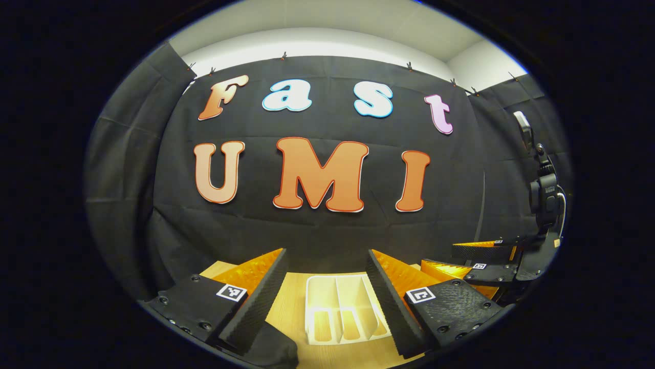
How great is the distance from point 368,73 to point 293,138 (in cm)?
60.8

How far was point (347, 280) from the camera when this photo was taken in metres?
0.447

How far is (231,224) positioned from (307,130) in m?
0.611

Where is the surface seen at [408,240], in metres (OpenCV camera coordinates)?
(0.411, 0.296, 0.713)

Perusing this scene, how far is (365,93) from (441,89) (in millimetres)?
575

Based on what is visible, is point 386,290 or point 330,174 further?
point 330,174

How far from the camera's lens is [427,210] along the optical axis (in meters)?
0.706

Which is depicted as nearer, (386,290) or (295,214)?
(386,290)

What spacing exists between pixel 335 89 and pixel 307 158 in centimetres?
43.1

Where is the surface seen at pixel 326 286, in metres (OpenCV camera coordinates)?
(0.001, 0.368, 0.449)

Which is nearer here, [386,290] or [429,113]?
[386,290]

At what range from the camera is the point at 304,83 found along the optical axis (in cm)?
67.2

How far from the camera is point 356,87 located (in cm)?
67.3

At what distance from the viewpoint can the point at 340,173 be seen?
2.192 ft

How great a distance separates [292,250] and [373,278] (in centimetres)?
67.2

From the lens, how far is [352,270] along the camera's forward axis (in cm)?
73.2

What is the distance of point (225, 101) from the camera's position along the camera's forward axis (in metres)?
0.642

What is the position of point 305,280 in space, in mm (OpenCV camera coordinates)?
(-97, 494, 660)

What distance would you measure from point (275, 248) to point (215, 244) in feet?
1.183

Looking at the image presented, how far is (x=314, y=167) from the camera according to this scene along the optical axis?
0.662 meters

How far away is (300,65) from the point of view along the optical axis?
662 mm
